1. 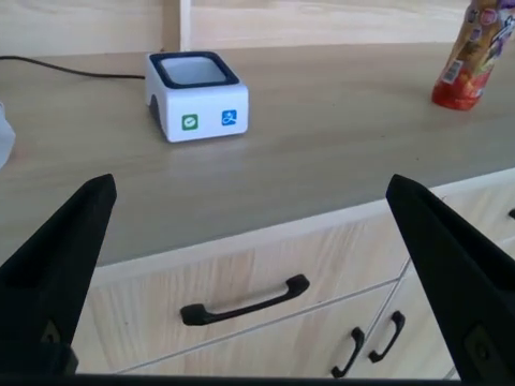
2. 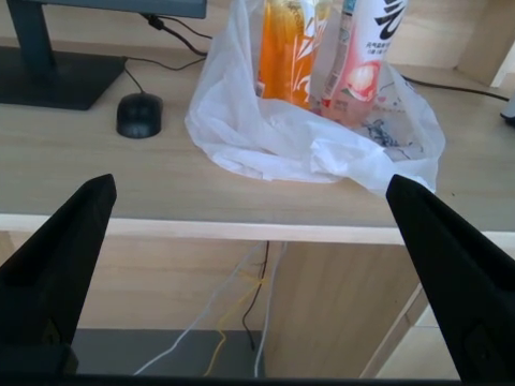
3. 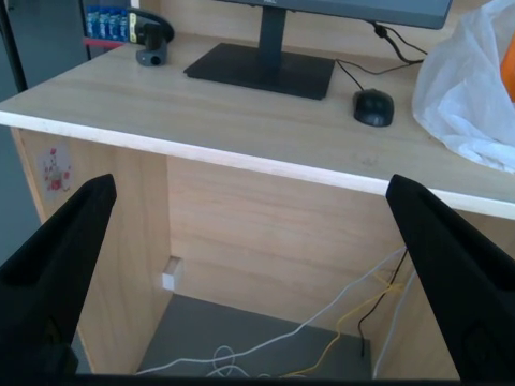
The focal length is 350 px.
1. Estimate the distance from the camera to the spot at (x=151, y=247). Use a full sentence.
From where the picture was taken, the spot at (x=151, y=247) is about 96.4 centimeters away.
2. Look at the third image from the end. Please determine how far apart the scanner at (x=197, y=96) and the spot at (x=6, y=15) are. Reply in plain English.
Straight-line distance, the scanner at (x=197, y=96) to the spot at (x=6, y=15): 38.9 centimeters.
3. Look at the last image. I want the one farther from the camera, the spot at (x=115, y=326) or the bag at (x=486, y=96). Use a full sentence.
Measured from the camera, the farther of the spot at (x=115, y=326) and the bag at (x=486, y=96) is the spot at (x=115, y=326).
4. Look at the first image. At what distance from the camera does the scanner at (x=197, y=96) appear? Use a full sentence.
Relative to the camera, the scanner at (x=197, y=96) sits at a depth of 35.8 centimeters.
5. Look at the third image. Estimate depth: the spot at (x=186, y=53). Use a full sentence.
The distance between the lens and the spot at (x=186, y=53) is 65.1 centimeters.
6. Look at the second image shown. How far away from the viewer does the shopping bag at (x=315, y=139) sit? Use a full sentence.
From where the picture was taken, the shopping bag at (x=315, y=139) is about 29.1 centimeters away.
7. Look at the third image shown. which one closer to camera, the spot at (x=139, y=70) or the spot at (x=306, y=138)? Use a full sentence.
In the depth comparison of the spot at (x=139, y=70) and the spot at (x=306, y=138), the closer one is the spot at (x=306, y=138).
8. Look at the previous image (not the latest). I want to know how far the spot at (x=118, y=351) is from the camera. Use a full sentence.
Relative to the camera, the spot at (x=118, y=351) sits at a depth of 104.4 centimeters.
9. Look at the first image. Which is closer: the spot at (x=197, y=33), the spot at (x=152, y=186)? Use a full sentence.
When the spot at (x=197, y=33) and the spot at (x=152, y=186) are compared by distance to the camera, the closer is the spot at (x=152, y=186).
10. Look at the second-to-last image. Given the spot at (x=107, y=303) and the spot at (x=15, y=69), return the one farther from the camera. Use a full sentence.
Looking at the spot at (x=107, y=303) and the spot at (x=15, y=69), the one further back is the spot at (x=107, y=303).
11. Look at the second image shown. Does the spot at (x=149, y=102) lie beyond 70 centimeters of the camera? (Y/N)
N.
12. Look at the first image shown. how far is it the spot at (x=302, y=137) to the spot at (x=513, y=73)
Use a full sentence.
The Euclidean distance from the spot at (x=302, y=137) to the spot at (x=513, y=73) measures 61.1 centimeters.
